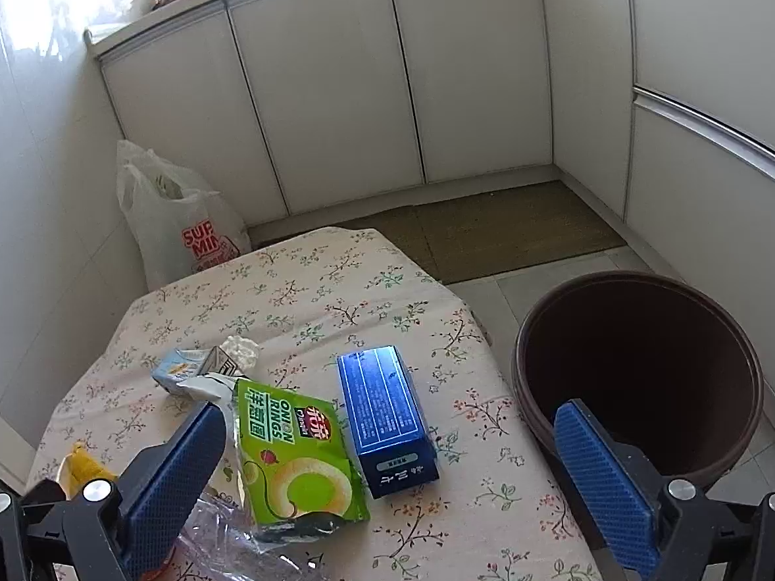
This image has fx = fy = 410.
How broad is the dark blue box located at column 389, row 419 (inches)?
~2.3 inches.
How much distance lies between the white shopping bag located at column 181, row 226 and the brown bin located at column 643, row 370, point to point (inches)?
~38.9 inches.
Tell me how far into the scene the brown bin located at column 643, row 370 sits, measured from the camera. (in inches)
~17.8 inches.
